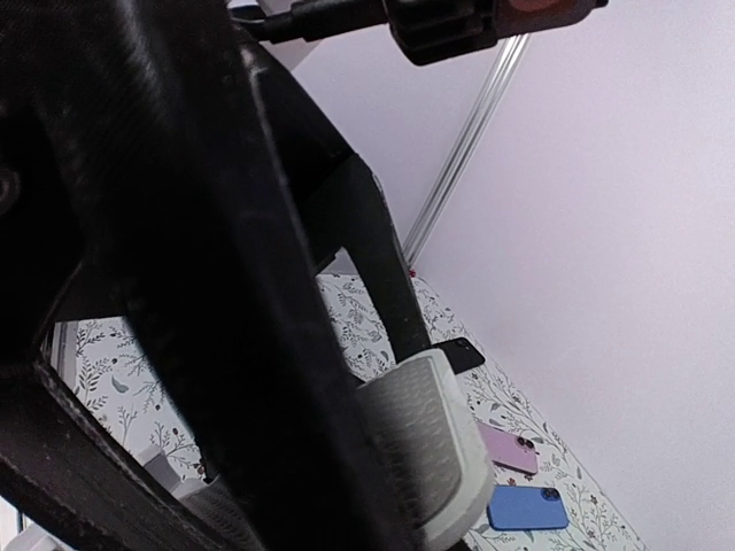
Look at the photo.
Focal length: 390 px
Q1. Between the surface at (x=268, y=320) and the surface at (x=543, y=335), which is nearer the lens?
A1. surface at (x=268, y=320)

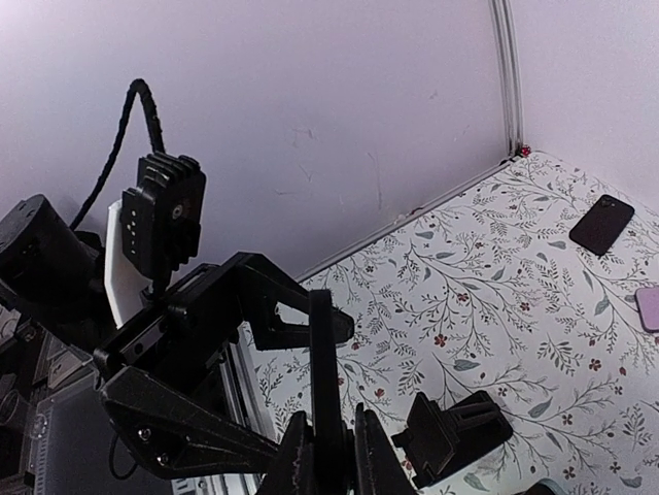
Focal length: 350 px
Q2. Between the surface at (x=243, y=124) and the surface at (x=517, y=137), which is nearer the lens?
A2. surface at (x=243, y=124)

